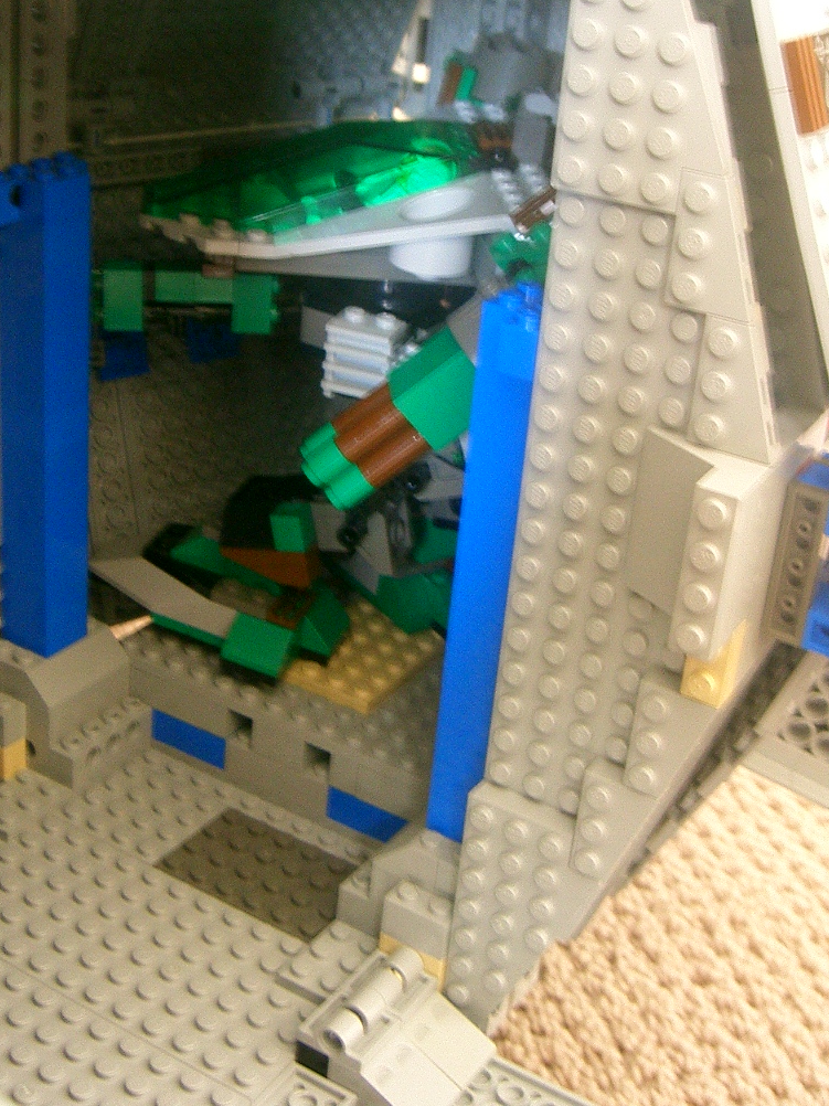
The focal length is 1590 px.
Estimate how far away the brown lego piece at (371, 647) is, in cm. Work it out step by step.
Endpoints: (280, 678), (442, 639)
Physical span ≈ 4.5 cm
Span in pixels = √((442 - 280)² + (678 - 639)²) = 167 px
Distance = focal length · physical span / span in pixels = 1590 · 4.5 / 167 = 42.8 cm
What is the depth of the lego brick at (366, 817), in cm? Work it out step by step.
Endpoints: (327, 792), (404, 825)
Physical span ≈ 2.1 cm
Span in pixels = √((404 - 327)² + (825 - 792)²) = 84 px
Distance = focal length · physical span / span in pixels = 1590 · 2.1 / 84 = 39.8 cm
